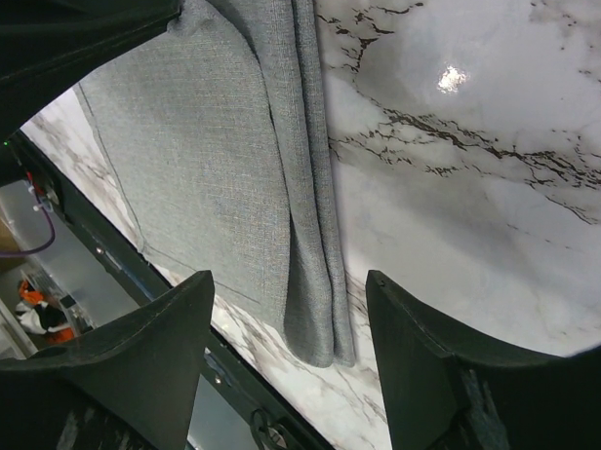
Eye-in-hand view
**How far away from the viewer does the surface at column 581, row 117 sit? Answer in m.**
Estimated at 0.110 m.

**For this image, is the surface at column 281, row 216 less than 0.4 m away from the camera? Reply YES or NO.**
YES

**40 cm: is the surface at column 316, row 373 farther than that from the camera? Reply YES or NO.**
NO

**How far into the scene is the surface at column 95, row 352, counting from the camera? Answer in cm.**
7.4 cm or so.

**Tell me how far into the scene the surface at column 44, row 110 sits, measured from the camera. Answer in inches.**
Somewhere near 16.1 in.

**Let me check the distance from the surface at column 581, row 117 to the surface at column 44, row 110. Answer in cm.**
Around 47.4 cm.

